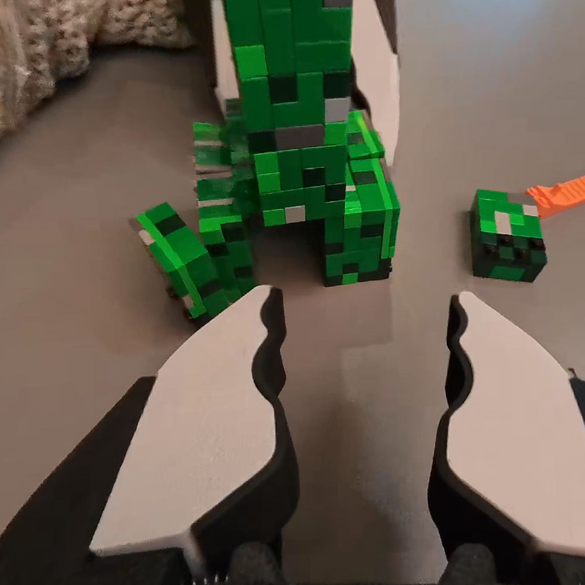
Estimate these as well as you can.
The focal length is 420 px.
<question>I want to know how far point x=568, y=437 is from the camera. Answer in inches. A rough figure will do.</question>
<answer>3 in</answer>
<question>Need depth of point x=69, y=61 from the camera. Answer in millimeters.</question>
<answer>305 mm</answer>
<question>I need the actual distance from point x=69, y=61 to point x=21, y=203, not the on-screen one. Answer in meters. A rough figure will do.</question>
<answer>0.11 m</answer>
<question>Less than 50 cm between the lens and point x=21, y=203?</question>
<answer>yep</answer>
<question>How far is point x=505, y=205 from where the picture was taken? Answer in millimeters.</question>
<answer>215 mm</answer>
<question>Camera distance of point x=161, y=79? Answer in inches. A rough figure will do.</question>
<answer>13 in</answer>
